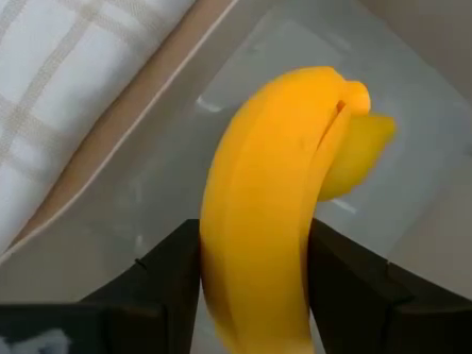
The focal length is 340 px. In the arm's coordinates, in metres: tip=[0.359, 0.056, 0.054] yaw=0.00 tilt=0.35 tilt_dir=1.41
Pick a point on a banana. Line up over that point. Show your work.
Banana: pixel (273, 198)
Where the gripper would land: (249, 231)
Gap right in the image ≈ 0.001 m
Gap up in the image ≈ 0.013 m
Image right, in the arm's axes = (cos(yaw), sin(yaw)) = (cos(0.00), sin(0.00)) = (1.000, 0.000)
Image up, in the arm's axes = (-sin(yaw), cos(yaw)) = (0.000, 1.000)
Move = gap right * image right + gap up * image up = 0.001 * (1.000, 0.000) + 0.013 * (0.000, 1.000) = (0.001, 0.013) m
New position = tip + move = (0.359, 0.056) + (0.001, 0.013) = (0.360, 0.069) m
Length of the move = sqrt(0.001^2 + 0.013^2) = 0.013 m
Lined up already (within 0.02 m)? 0.013 < 0.02, so yes
